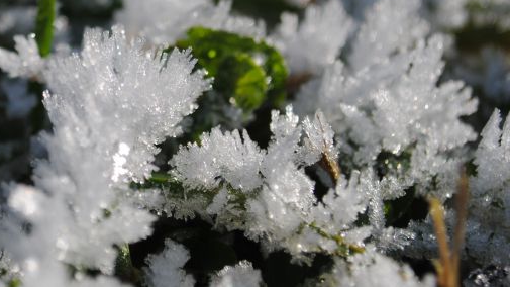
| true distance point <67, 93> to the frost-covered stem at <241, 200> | 29 millimeters. |
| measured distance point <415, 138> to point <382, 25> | 29 millimeters. |
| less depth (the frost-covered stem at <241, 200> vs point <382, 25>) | The frost-covered stem at <241, 200>. |
